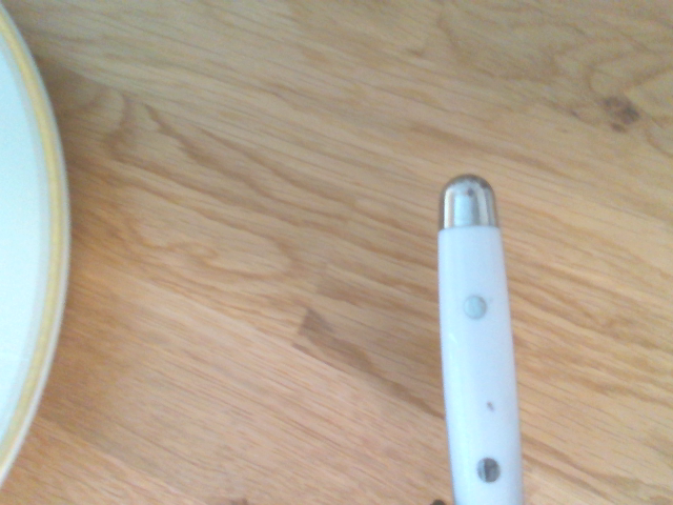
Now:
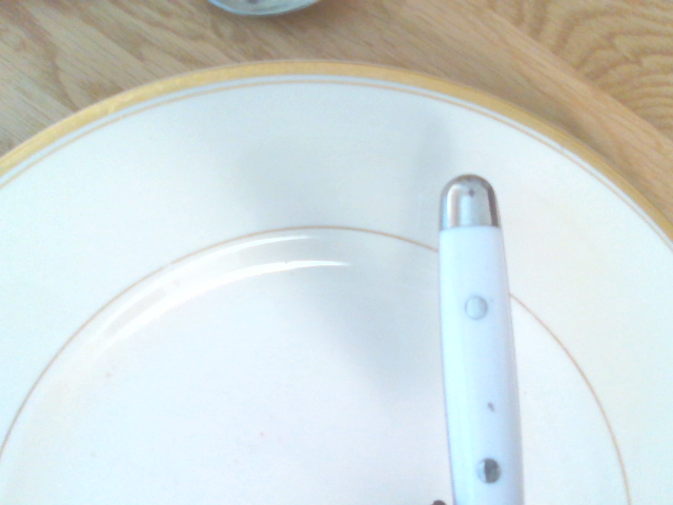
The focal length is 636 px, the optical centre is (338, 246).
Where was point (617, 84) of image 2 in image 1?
out of view
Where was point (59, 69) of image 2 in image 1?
out of view
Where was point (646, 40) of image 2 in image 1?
out of view
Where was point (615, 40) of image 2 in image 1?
out of view
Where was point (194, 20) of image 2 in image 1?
out of view
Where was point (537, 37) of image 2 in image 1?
out of view
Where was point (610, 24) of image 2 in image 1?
out of view
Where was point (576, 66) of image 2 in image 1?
out of view
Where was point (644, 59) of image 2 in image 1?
out of view
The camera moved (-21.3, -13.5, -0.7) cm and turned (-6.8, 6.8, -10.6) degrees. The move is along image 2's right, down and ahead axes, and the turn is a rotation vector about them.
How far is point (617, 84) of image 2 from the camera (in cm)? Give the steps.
In image 1: out of view, so can't triangulate
Estimated depth ≈ 20.6 cm
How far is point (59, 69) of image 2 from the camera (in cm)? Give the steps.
In image 1: out of view, so can't triangulate
Estimated depth ≈ 18.9 cm
